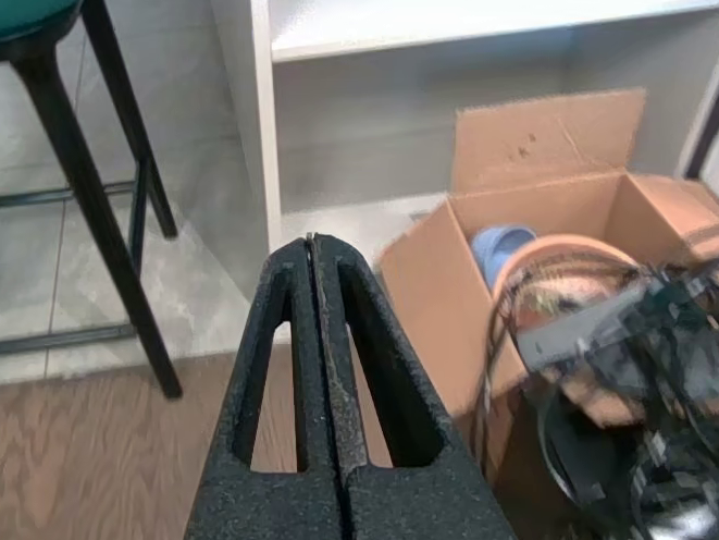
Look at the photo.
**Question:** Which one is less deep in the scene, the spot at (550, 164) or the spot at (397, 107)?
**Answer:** The spot at (550, 164)

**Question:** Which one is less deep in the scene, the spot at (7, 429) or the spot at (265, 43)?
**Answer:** The spot at (265, 43)

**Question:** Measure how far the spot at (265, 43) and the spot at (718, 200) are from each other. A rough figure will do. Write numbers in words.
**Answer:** Twenty-five inches

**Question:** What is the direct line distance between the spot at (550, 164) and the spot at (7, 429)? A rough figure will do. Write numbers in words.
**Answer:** Thirty-two inches

